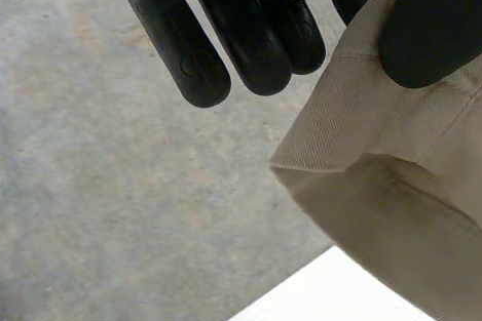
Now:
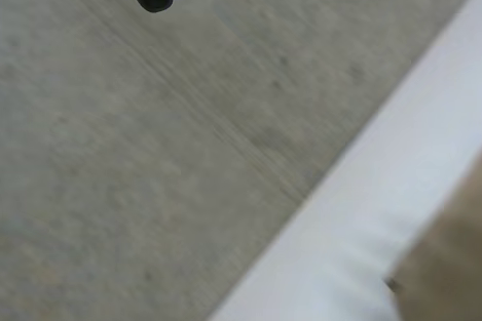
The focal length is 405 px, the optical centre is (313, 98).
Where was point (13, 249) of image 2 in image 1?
[181, 148]
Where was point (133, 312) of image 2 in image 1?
[255, 231]
